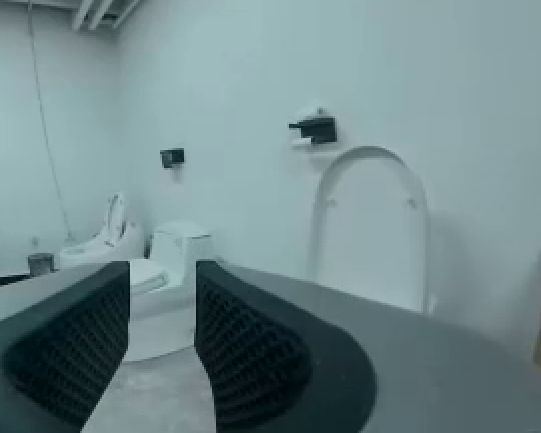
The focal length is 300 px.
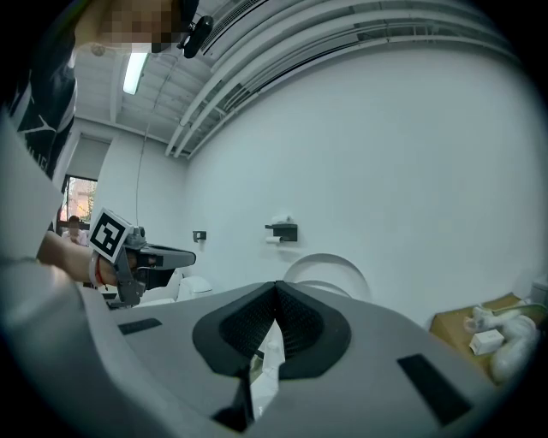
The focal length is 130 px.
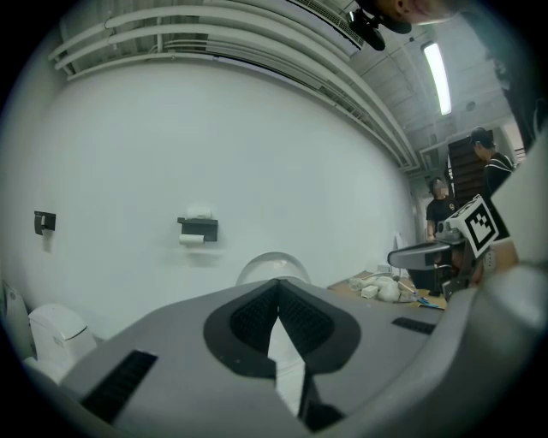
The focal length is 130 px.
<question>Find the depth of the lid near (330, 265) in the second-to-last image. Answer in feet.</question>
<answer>1.4</answer>
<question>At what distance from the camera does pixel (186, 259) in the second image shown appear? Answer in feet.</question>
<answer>0.7</answer>
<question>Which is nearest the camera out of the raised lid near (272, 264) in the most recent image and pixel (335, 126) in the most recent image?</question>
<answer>raised lid near (272, 264) in the most recent image</answer>
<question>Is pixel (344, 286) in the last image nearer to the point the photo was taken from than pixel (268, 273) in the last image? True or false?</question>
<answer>False</answer>
